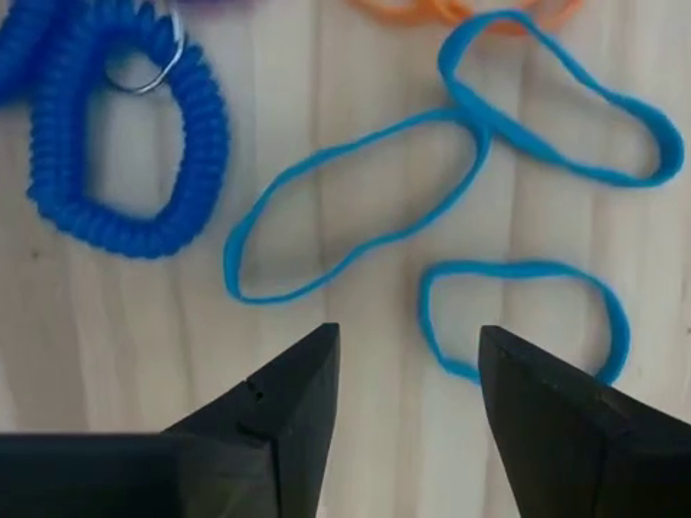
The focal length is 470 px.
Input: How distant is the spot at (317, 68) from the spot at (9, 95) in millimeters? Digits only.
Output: 68
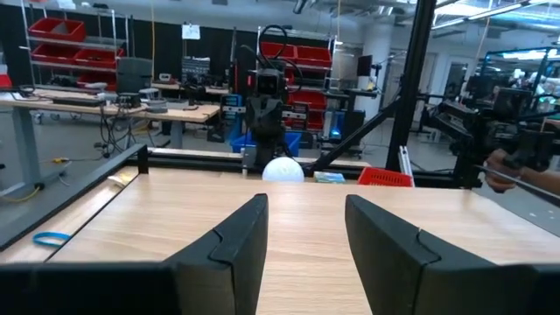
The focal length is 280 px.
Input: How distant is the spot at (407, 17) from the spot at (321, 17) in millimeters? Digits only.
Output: 1338
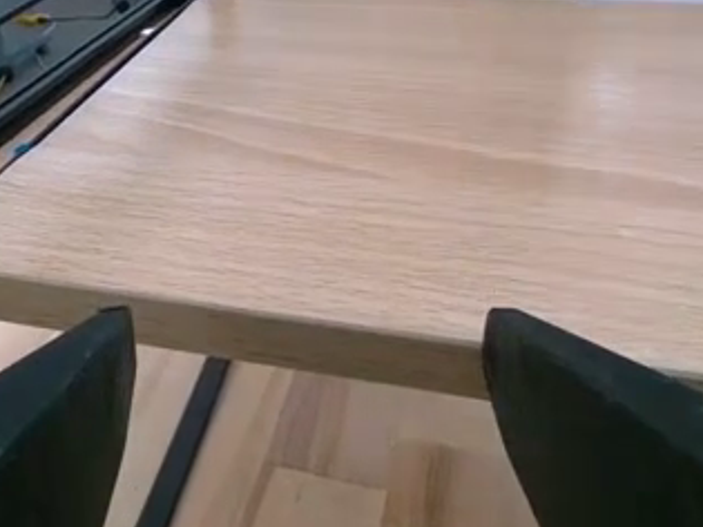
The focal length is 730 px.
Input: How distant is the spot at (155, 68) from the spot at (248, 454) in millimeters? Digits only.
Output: 150
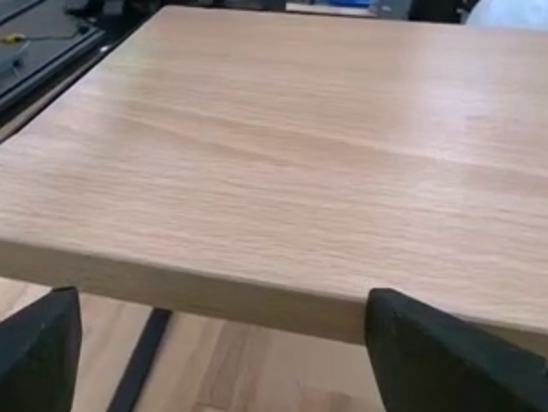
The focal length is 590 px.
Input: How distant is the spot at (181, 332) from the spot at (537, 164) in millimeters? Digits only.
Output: 191
